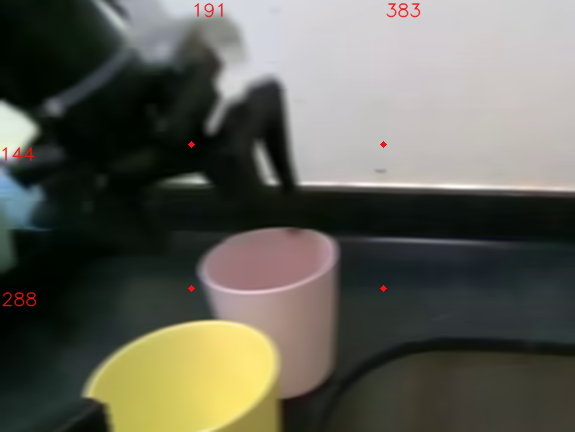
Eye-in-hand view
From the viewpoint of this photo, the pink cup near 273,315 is 30.8 centimetres away.
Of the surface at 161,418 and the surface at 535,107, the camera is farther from the surface at 535,107.
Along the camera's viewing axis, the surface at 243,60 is 49.6 centimetres out.
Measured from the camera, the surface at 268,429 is 23.8 centimetres away.
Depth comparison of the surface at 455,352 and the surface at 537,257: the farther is the surface at 537,257.
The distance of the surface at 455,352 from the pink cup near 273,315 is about 12.9 centimetres.
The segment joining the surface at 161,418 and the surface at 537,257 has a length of 30.5 centimetres.
